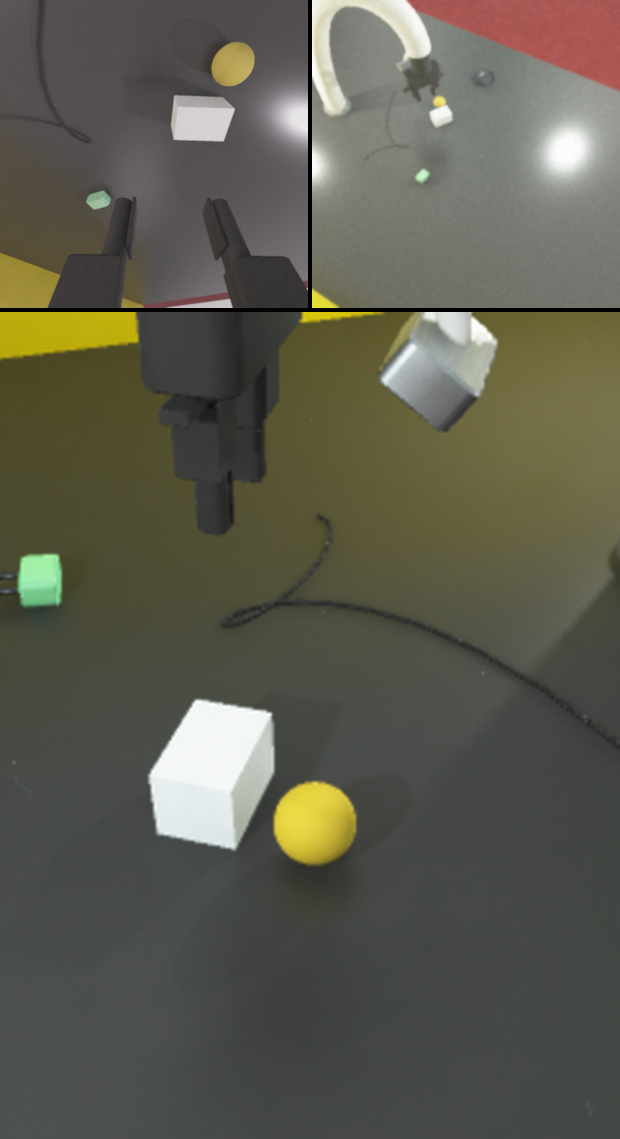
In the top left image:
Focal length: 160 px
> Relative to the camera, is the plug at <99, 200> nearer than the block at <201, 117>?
no
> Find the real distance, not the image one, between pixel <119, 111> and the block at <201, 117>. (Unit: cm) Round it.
about 11 centimeters
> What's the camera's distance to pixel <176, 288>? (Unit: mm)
about 705 millimeters
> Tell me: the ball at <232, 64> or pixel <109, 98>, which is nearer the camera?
the ball at <232, 64>
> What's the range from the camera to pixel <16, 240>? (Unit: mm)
about 433 millimeters
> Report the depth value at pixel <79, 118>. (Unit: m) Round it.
about 0.22 meters
